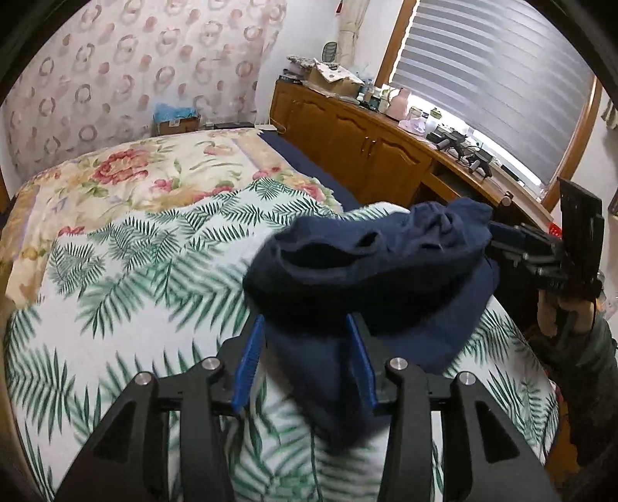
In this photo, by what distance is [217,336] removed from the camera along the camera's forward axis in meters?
0.154

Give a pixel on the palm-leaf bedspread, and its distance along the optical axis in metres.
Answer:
[128, 278], 0.159 metres

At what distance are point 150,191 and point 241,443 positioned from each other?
772 mm

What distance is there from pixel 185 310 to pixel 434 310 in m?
0.187

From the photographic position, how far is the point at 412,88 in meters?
1.256

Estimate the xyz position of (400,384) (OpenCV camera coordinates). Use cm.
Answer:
(3.1, 4.2, 6.5)

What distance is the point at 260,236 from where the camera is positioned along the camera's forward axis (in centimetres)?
23.1

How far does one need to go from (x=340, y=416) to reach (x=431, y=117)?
5.208ft

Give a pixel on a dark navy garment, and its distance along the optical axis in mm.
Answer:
[379,270], 137 mm

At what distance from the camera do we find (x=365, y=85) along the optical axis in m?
1.376

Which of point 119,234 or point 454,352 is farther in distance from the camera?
point 119,234

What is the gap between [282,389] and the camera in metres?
0.140

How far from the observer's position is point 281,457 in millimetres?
108

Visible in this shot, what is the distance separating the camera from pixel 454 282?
16.1 centimetres

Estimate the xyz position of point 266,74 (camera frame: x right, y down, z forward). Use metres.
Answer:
(-0.334, -1.515, 1.530)

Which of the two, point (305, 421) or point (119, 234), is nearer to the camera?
point (305, 421)

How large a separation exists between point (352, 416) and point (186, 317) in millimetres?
133

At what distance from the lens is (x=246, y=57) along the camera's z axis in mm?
1289

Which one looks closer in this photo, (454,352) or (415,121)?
(454,352)
